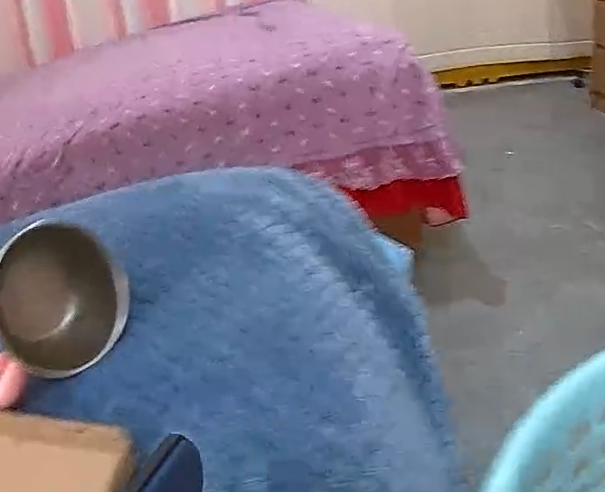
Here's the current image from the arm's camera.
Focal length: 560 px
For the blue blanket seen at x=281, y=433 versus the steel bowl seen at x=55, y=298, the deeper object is the steel bowl.
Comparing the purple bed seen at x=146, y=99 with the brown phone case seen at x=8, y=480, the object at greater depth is the purple bed.
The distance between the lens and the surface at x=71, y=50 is 265.1 centimetres.
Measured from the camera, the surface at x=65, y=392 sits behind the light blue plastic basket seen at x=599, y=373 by 5.1 centimetres.
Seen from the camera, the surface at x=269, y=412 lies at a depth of 22.8 centimetres.
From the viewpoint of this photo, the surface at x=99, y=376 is 26.5 centimetres away.
